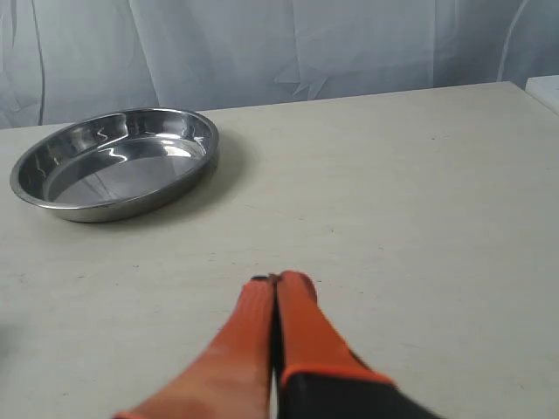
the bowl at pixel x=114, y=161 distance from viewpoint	56.1 centimetres
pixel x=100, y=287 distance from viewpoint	37.6 centimetres
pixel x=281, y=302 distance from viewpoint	9.8 centimetres
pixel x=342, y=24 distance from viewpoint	67.9 centimetres
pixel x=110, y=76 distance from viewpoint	72.2 centimetres
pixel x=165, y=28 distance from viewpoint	67.5 centimetres
